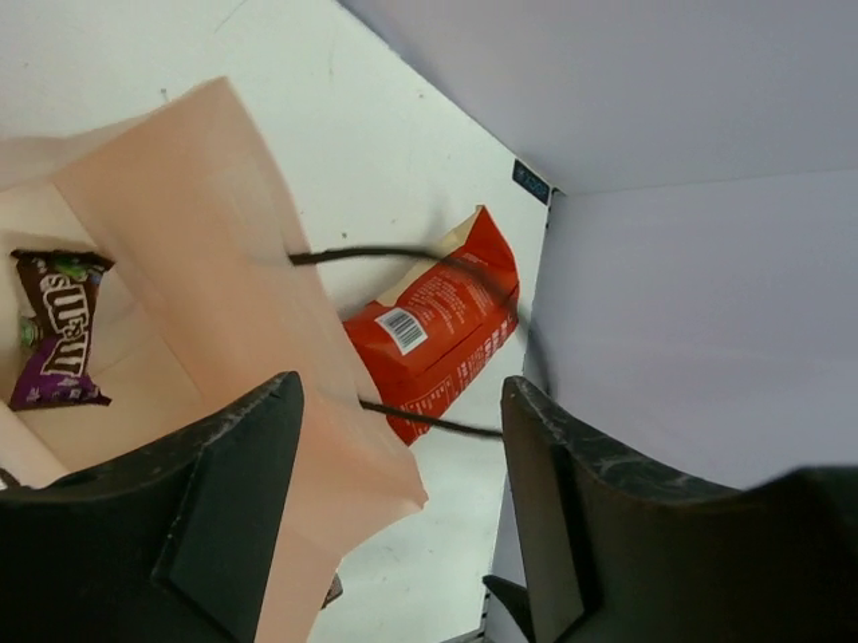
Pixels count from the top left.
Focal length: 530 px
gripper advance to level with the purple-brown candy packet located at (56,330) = 13.9 cm
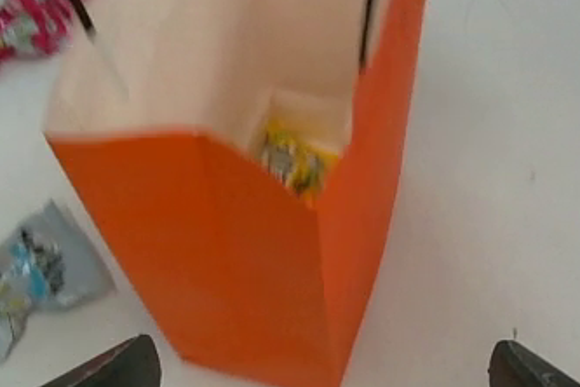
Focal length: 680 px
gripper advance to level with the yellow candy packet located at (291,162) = 32.2 cm
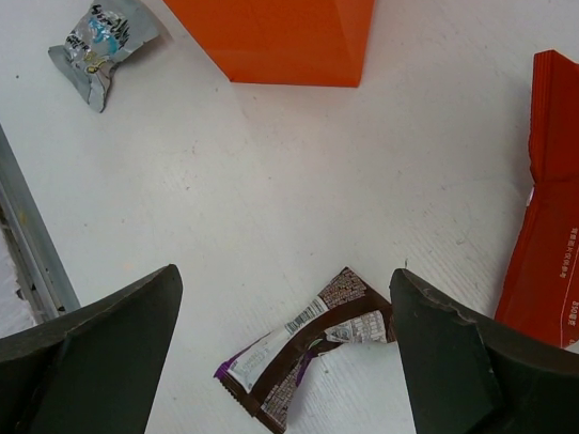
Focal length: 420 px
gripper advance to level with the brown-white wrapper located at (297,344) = 3.2 cm
